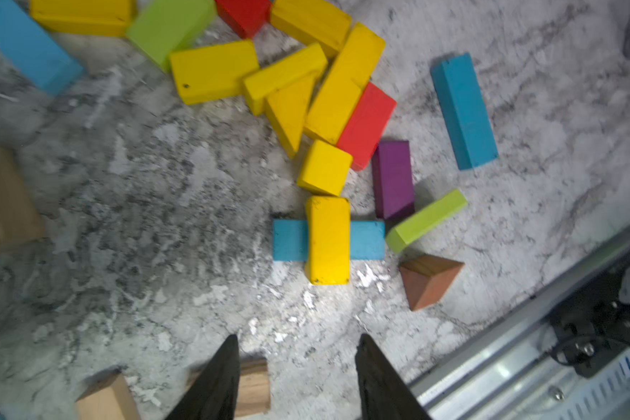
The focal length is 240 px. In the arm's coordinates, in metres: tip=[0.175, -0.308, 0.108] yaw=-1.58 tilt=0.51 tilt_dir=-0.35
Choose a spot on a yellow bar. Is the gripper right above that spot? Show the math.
Yellow bar: pixel (328, 216)
Spot straight below the gripper: (272, 278)
Offset right in the picture ≈ 0.037 m
Offset up in the picture ≈ 0.046 m
Picture right, in the arm's axes = (cos(yaw), sin(yaw)) = (cos(-1.58), sin(-1.58)) = (-0.009, -1.000)
Picture up, in the arm's axes = (-sin(yaw), cos(yaw)) = (1.000, -0.009)
Move = offset right × picture right + offset up × picture up = 0.037 × (-0.009, -1.000) + 0.046 × (1.000, -0.009) = (0.046, -0.037) m
Goal = tip + move = (0.175, -0.308) + (0.046, -0.037) = (0.221, -0.345) m
Distance to move = √(0.046² + (-0.037)²) = 0.059 m
Lined up (within 0.02 m)? 0.059 ≥ 0.02, so no
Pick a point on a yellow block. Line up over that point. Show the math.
Yellow block: pixel (209, 70)
Spot straight below the gripper: (272, 278)
Offset right in the picture ≈ -0.045 m
Offset up in the picture ≈ 0.143 m
Picture right, in the arm's axes = (cos(yaw), sin(yaw)) = (cos(-1.58), sin(-1.58)) = (-0.009, -1.000)
Picture up, in the arm's axes = (-sin(yaw), cos(yaw)) = (1.000, -0.009)
Move = offset right × picture right + offset up × picture up = -0.045 × (-0.009, -1.000) + 0.143 × (1.000, -0.009) = (0.143, 0.044) m
Goal = tip + move = (0.175, -0.308) + (0.143, 0.044) = (0.318, -0.264) m
Distance to move = √(0.143² + 0.044²) = 0.150 m
Lined up before the move (within 0.02 m)? 0.150 ≥ 0.02, so no
